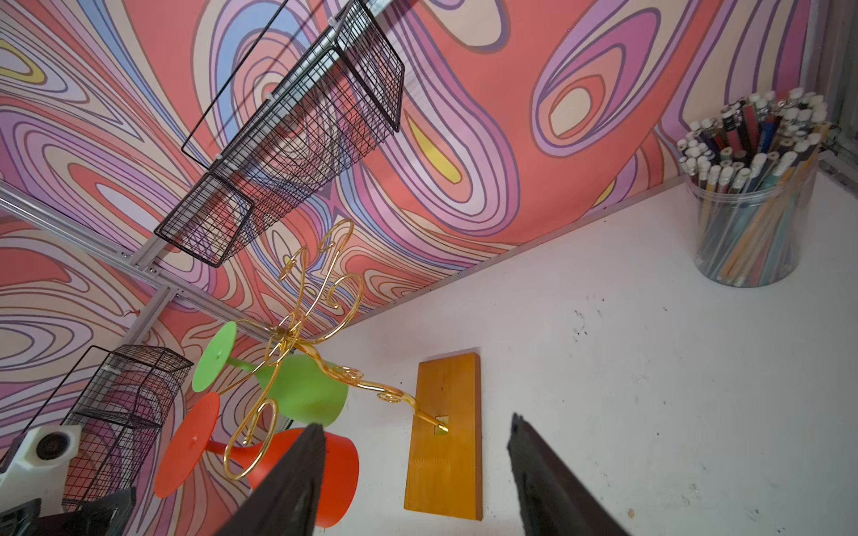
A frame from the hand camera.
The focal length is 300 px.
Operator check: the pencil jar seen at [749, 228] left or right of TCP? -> right
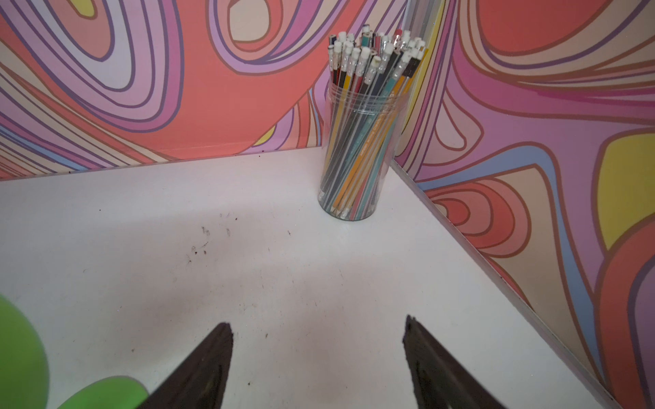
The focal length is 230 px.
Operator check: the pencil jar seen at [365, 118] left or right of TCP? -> right
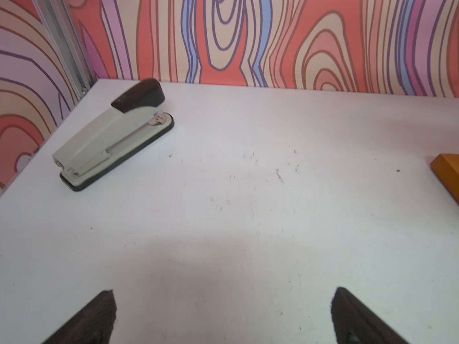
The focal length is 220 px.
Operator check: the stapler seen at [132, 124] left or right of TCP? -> left
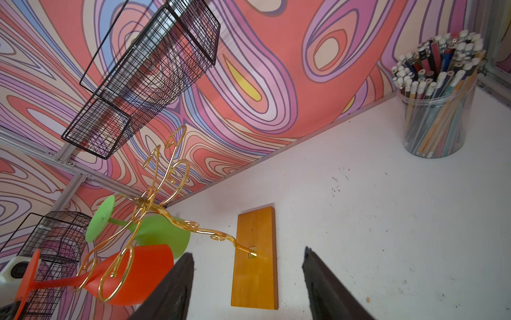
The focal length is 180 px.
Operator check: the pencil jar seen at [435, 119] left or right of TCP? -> right
